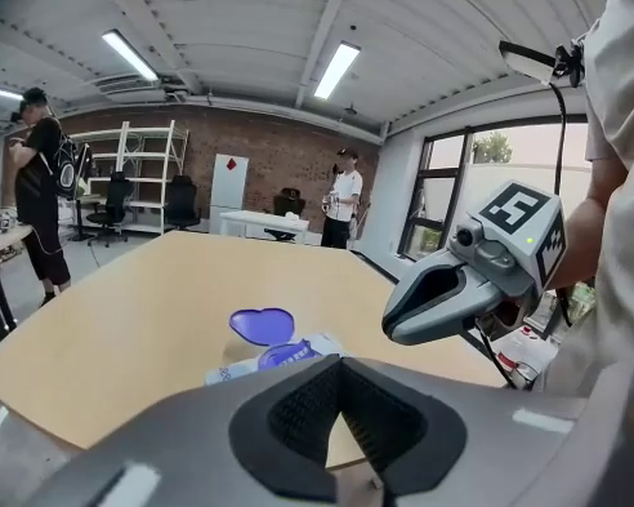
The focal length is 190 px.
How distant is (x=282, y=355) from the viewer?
0.821 ft

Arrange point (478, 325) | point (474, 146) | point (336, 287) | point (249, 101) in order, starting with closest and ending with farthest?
1. point (478, 325)
2. point (336, 287)
3. point (474, 146)
4. point (249, 101)

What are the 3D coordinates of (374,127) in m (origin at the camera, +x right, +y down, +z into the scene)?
(1.214, -2.832, 3.797)

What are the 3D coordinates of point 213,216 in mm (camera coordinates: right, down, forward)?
(-1825, -662, 3240)

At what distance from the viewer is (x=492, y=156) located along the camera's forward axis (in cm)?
183.7

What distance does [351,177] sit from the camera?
7.740 ft

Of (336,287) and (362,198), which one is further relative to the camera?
(362,198)

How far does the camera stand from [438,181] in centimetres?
278.4

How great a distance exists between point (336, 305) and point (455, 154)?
3334mm

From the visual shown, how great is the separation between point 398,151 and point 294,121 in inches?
85.69

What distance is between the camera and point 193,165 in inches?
136.30

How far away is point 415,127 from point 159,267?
399.0 cm

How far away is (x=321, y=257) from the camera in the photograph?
0.964 meters

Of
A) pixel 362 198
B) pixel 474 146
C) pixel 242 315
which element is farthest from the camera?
pixel 362 198

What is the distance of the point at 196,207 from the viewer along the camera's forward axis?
369.5cm

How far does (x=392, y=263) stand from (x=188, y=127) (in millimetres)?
4798

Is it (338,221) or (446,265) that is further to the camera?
(338,221)

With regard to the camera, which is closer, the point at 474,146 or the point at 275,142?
the point at 474,146

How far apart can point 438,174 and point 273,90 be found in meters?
3.338

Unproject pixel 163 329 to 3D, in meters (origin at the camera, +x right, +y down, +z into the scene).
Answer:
(-0.299, 0.141, 0.311)

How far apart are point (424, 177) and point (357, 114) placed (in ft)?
6.204

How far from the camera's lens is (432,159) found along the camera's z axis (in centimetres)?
297.2

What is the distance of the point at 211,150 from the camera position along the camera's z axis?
11.333 ft
